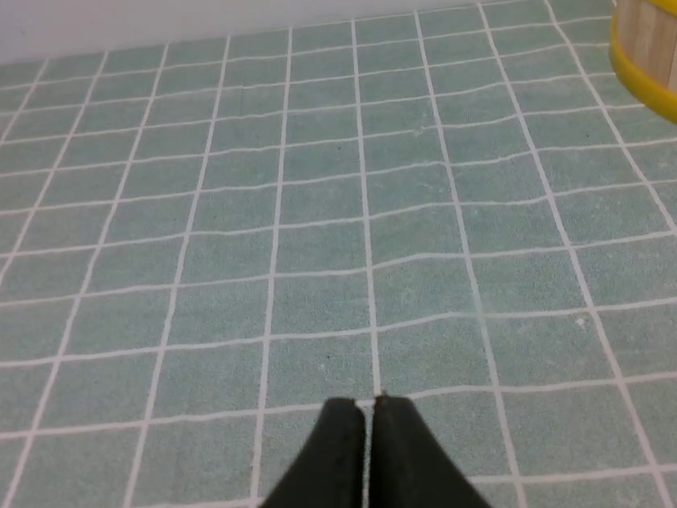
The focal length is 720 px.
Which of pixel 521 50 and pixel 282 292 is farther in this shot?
pixel 521 50

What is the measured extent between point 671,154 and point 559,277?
0.377ft

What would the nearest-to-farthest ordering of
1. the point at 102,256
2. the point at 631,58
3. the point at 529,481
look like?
the point at 529,481 → the point at 102,256 → the point at 631,58

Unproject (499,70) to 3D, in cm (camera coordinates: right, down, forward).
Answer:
(10.4, -11.9, 47.0)

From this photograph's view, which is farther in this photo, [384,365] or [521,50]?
[521,50]

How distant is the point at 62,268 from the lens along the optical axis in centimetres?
36.9

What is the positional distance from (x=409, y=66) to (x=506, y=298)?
0.741 ft

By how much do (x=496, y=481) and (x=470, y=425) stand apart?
0.02 metres

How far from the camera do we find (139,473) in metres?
0.27

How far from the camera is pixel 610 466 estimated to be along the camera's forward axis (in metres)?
0.25

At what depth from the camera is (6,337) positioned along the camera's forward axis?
0.34 m

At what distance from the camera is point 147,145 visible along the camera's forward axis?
0.45 metres

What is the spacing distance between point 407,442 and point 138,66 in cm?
48.8

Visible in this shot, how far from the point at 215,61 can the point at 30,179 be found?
162 millimetres

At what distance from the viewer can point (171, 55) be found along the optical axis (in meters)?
0.54

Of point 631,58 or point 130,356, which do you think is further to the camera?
point 631,58

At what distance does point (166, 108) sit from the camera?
482mm

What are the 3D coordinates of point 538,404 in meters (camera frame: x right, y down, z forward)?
(0.077, 0.058, 0.276)

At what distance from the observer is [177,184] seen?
1.362 feet

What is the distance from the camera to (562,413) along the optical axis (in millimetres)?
272

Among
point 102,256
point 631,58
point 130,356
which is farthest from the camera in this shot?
point 631,58

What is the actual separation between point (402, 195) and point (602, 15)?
238mm

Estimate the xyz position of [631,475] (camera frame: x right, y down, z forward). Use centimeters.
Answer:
(10.2, 7.7, 24.9)
